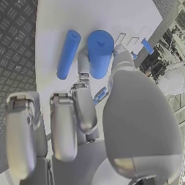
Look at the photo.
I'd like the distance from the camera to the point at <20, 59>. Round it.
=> Close to 0.08 m.
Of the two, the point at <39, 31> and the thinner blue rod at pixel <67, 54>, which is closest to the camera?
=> The point at <39, 31>, by the look of it.
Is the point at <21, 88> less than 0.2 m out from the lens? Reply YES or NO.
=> YES
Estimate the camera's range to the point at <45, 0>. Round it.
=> It's 0.06 m away.
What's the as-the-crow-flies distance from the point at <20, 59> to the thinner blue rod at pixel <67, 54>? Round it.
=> That's roughly 0.05 m.
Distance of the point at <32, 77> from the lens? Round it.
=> 0.11 m or so.
